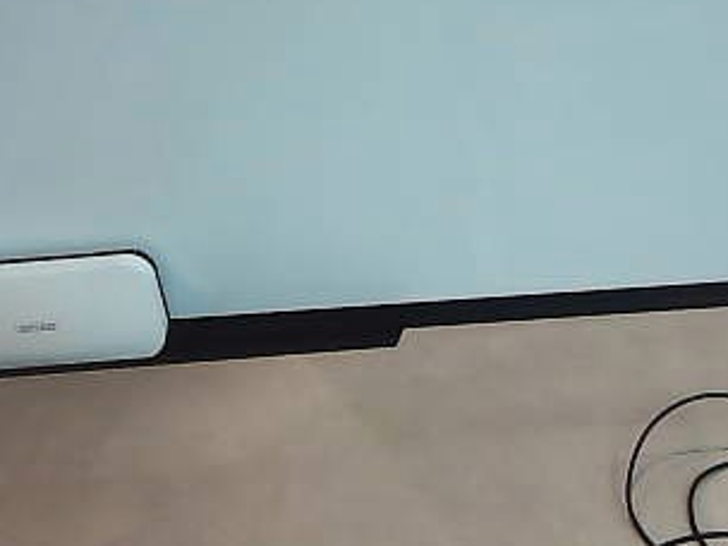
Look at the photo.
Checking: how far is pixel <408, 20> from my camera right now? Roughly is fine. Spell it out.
Five hundred forty-six millimetres
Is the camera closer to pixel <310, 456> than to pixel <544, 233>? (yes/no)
No
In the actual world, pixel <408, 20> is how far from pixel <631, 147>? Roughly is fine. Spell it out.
One hundred thirty-three millimetres
